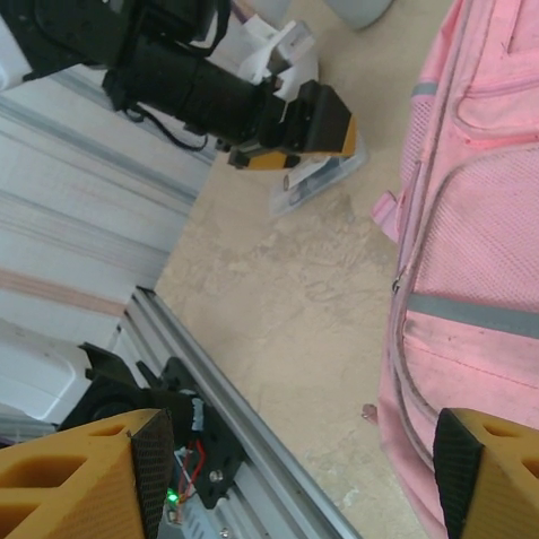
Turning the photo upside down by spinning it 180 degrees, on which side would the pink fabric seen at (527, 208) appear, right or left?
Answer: Left
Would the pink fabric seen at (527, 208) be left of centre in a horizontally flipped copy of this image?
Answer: Yes
